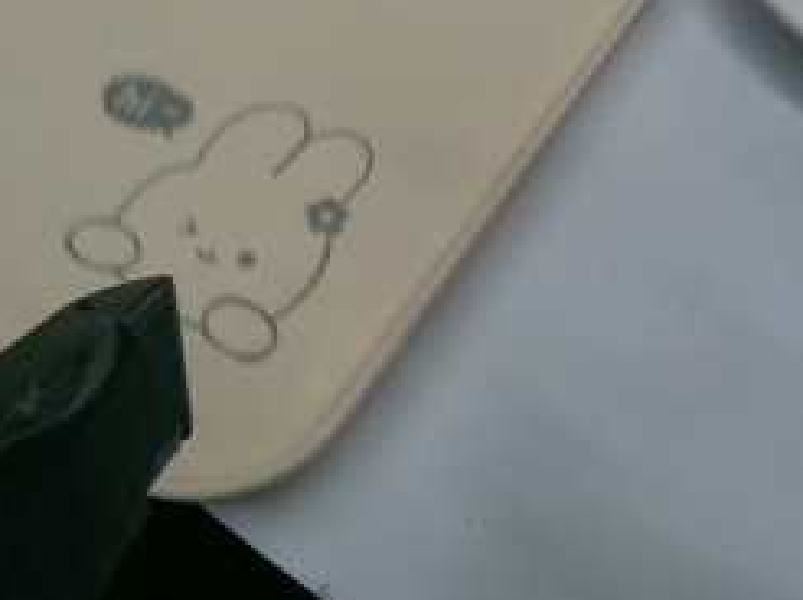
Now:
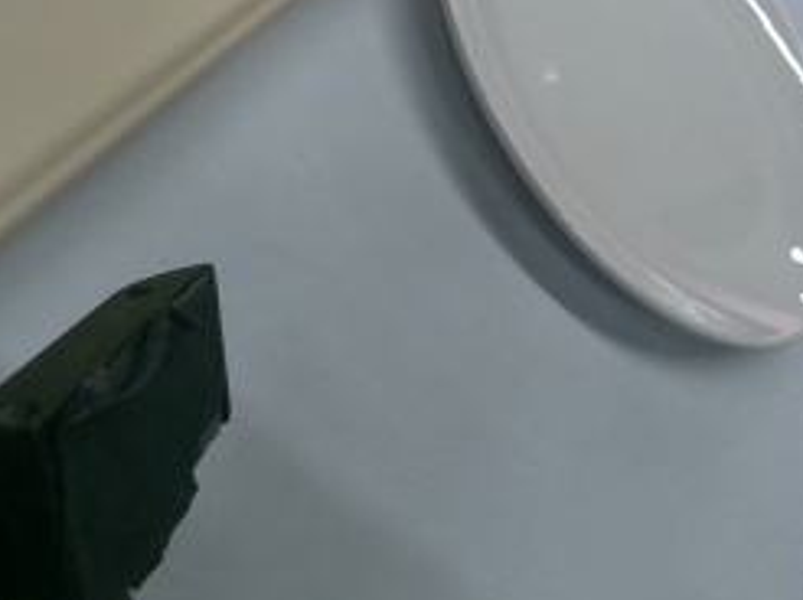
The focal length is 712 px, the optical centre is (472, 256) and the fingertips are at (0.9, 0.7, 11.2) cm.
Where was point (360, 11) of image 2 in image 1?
[686, 20]
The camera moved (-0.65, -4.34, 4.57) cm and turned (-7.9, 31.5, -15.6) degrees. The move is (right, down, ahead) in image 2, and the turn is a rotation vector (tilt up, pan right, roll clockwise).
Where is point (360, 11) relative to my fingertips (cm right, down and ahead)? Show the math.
In image 1: (686, 20)
Lens distortion: small
With the camera's turn undone = (686, 20) rotated by (7.9, -31.5, 15.6) degrees = (361, -71)
Parallax in y = -71 - 11 = -82 px
Pixels from centre = -71 - 256 = -327 px
Depth = (focal length * move down - pixels from centre * move ahead) / parallax = (712 * (-4.34) - (-327) * 4.57) / (-82) = (-3090.08 - (-1494.39)) / (-82) = -1595.69 / (-82) = 19.5 cm
Right of the camera = (x - centre x) * depth / focal length = (360 - 472) * 19.5 / 712 = -3.1 cm
Down from the camera = (y - centre y) * depth / focal length = (11 - 256) * 19.5 / 712 = -6.7 cm
Offset = (right, down, depth) - fingertips = (-3.1, -6.7, 19.5) - (0.9, 0.7, 11.2) = (-4.0, -7.4, 8.3) cm
Is that point where the fingertips would close? no
